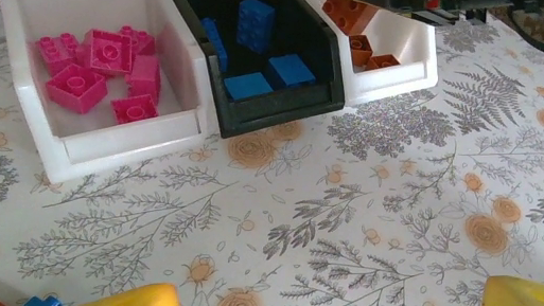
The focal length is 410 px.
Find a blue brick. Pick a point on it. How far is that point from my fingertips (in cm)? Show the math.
Where the fingertips would meet: pixel (330, 300), depth ≈ 9.4 cm
Blue brick: pixel (257, 16), depth ≈ 41.8 cm
Ahead = object depth - fingertip depth = 41.8 - 9.4 = 32.4 cm
Right of the fingertips ≈ -6.8 cm
Down from the fingertips ≈ -17.0 cm
Straight-line distance = √(ahead² + right² + down²) = √(32.4² + (-6.8)² + (-17.0)²) = 37.2 cm
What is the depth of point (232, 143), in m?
0.365
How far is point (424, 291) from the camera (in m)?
0.313
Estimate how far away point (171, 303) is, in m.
0.090
